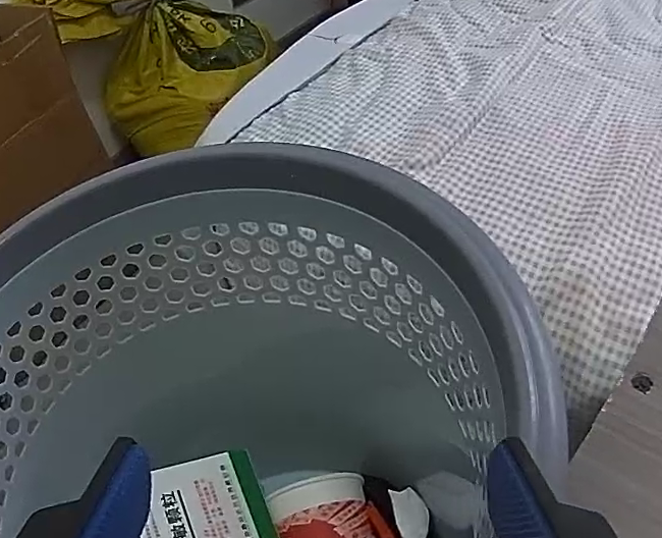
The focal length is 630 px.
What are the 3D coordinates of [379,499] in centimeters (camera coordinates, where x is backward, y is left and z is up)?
(-37.6, -3.1, -14.5)

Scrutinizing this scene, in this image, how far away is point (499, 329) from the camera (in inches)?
7.26

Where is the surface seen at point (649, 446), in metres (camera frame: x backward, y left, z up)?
(-0.177, -0.103, -0.055)

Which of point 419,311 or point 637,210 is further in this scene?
point 637,210

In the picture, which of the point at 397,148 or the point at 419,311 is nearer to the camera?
the point at 419,311

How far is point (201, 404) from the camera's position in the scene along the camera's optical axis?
0.352 metres

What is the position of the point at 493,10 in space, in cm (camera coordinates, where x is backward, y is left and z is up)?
(-57.9, -16.3, 26.1)

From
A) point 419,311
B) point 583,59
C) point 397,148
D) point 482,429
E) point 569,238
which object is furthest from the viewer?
point 583,59

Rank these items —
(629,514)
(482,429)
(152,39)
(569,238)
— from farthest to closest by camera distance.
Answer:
(152,39)
(569,238)
(482,429)
(629,514)

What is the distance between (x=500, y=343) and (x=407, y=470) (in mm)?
188

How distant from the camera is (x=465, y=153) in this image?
434 mm

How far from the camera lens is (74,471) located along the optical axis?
31.0 centimetres

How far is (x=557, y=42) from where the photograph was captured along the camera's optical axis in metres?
0.524

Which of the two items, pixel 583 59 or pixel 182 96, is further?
pixel 182 96

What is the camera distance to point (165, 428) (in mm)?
350

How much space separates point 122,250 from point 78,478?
0.132 metres

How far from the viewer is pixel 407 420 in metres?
0.312

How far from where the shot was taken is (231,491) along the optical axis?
1.137 ft

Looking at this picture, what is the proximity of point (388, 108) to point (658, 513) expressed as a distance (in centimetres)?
38.0

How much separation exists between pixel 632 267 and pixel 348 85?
28.8 centimetres

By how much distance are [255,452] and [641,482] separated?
258 mm

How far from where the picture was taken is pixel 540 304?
13.39 inches

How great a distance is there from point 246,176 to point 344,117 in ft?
0.766
